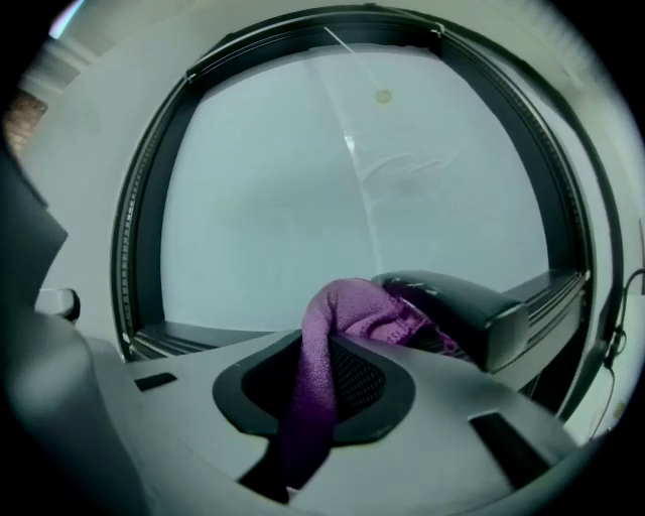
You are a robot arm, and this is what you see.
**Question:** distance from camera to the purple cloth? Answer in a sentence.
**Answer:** The purple cloth is at a depth of 4.0 in.

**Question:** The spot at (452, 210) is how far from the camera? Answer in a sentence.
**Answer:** The depth of the spot at (452, 210) is 6.3 in.

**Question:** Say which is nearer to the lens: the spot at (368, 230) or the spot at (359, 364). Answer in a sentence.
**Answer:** Of the spot at (368, 230) and the spot at (359, 364), the lower depth value goes to the spot at (359, 364).

